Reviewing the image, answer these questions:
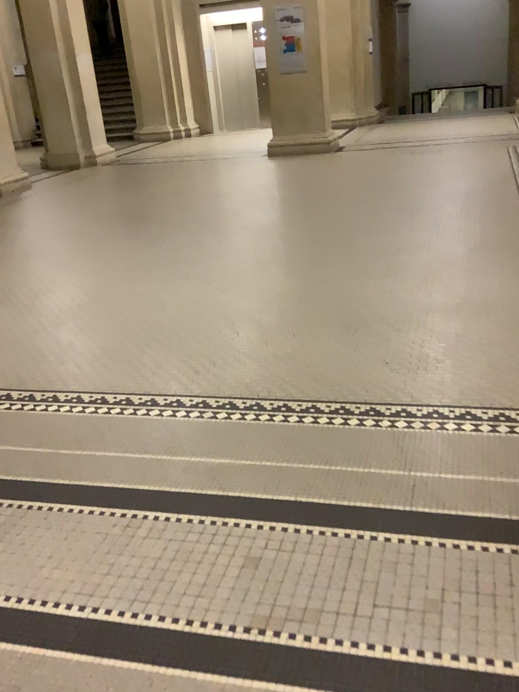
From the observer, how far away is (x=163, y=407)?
311cm

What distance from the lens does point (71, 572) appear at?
2.14 meters

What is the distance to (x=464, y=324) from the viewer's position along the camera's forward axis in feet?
11.8

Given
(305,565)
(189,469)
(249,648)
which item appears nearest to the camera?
(249,648)

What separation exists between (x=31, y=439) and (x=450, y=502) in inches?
67.6

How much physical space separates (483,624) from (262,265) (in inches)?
137

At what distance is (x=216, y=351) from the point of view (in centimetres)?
363

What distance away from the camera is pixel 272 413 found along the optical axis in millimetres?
2943

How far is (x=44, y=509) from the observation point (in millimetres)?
2479

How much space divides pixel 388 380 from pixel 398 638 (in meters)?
1.47

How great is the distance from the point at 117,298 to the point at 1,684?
10.0ft

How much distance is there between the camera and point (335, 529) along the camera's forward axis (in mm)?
2178

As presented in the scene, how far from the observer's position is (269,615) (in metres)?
1.89

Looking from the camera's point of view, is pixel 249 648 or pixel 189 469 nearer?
pixel 249 648

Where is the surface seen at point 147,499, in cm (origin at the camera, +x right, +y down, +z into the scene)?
(-39, 53, 246)

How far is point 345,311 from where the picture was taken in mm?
3979

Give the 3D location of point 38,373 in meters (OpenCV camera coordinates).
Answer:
(-1.12, 0.14, 3.58)

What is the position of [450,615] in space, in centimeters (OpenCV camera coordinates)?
(49, 70, 182)

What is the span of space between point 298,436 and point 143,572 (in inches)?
34.6

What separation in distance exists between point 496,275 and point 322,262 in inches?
48.0

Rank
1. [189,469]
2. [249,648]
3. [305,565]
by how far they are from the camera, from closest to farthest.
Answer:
[249,648] < [305,565] < [189,469]
